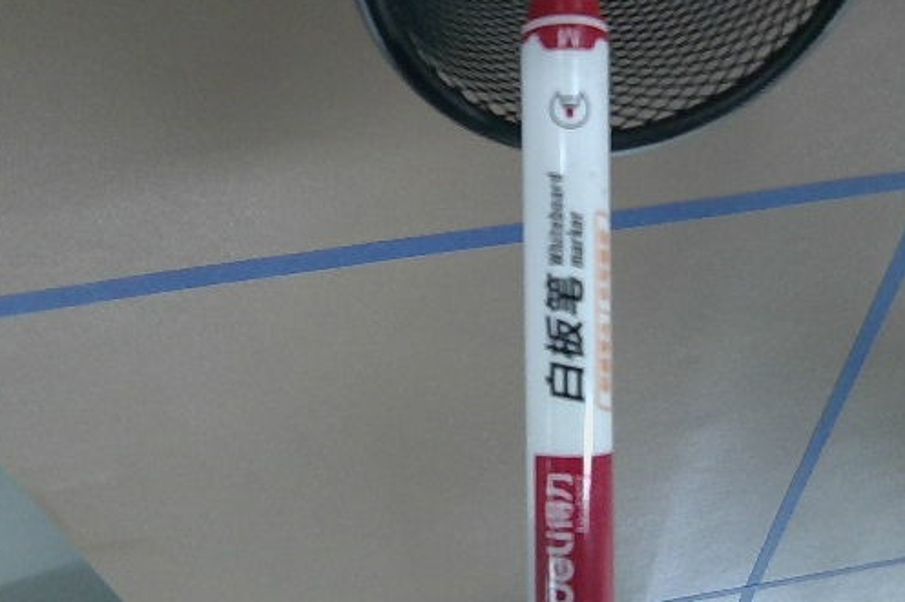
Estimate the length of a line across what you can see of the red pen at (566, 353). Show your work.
Actual size ≈ 1.4 cm
Edge pixels: (525, 354), (612, 353)
Size in the image = √((612 − 525)² + (354 − 353)²) = 87 px
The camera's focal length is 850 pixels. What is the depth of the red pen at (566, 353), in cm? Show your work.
Distance = focal length × actual size ÷ size in the image = 850 × 1.4 ÷ 87 = 13.7 cm
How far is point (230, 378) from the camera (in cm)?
37.6
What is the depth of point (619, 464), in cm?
48.0
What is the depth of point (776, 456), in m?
0.499
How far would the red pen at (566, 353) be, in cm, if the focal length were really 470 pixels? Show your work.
Distance = focal length × actual size ÷ size in the image = 470 × 1.4 ÷ 87 = 7.6 cm
